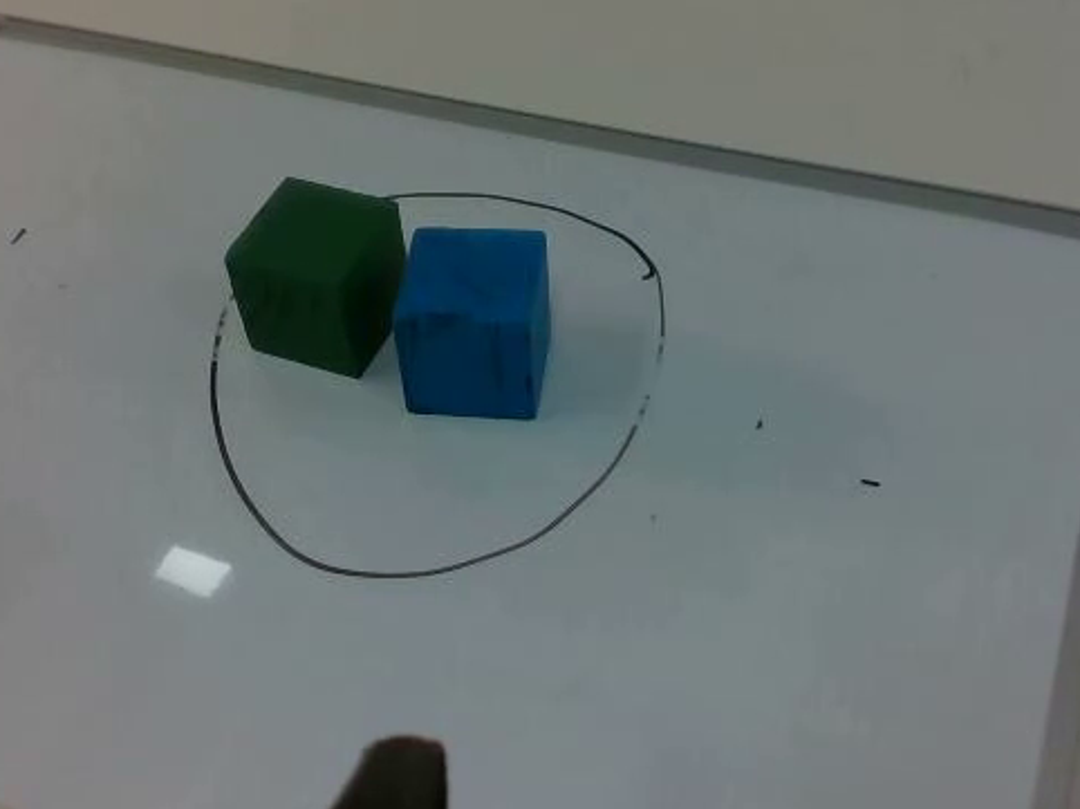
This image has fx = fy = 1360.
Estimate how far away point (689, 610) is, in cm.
43.8
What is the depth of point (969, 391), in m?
0.49
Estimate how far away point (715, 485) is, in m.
0.47
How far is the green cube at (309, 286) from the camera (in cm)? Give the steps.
True size ≈ 6.5 cm
Opposite edges: (293, 358), (332, 188)
Apparent size = sqrt((332 - 293)^2 + (358 - 188)^2) = 174 px
Distance = focal length * true size / apparent size = 1360 * 6.5 / 174 = 50.8 cm
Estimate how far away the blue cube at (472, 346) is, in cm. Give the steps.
True size ≈ 6.7 cm
Opposite edges: (472, 229), (472, 415)
Apparent size = 415 - 229 = 186 px
Distance = focal length * true size / apparent size = 1360 * 6.7 / 186 = 49.0 cm
